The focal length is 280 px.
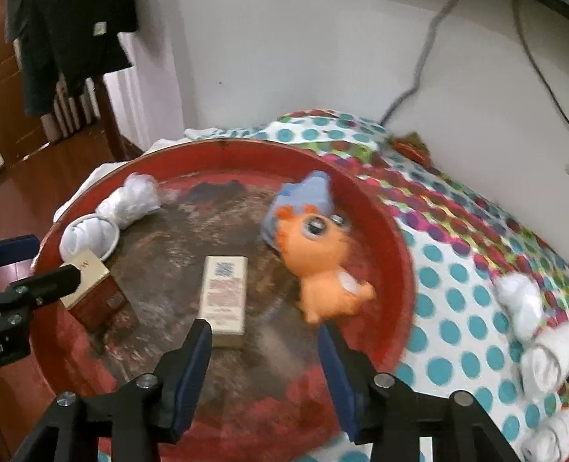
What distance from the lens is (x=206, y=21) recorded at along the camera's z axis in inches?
21.62

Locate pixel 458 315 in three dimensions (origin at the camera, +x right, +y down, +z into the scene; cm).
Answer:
(15.7, 7.1, 20.9)

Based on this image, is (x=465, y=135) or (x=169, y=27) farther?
(x=169, y=27)

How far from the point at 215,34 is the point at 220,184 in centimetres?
50.8

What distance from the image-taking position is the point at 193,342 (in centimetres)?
9.2

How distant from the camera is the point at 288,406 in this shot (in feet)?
0.508

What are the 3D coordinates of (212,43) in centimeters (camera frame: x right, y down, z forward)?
(-17.2, -48.2, 58.5)

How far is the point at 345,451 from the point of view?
134mm

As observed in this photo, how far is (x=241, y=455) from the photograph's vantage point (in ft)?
0.341

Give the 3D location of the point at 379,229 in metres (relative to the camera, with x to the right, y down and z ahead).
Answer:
(0.083, -0.002, 0.238)

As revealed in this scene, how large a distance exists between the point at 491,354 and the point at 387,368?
0.132 meters

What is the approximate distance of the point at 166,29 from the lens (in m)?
0.668

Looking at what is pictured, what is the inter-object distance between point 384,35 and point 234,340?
44.0cm

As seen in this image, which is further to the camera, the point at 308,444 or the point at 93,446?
the point at 308,444

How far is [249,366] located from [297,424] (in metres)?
0.052

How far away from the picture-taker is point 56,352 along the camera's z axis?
0.151 m

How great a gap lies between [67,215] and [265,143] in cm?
22.9

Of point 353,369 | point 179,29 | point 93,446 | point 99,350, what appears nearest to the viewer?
point 93,446

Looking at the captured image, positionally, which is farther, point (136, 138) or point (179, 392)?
point (136, 138)

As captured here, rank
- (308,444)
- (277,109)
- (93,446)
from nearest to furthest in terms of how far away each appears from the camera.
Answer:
(93,446) → (308,444) → (277,109)

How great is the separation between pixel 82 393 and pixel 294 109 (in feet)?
1.863

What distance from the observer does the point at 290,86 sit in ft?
1.680

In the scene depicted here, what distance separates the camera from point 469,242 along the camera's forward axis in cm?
27.3
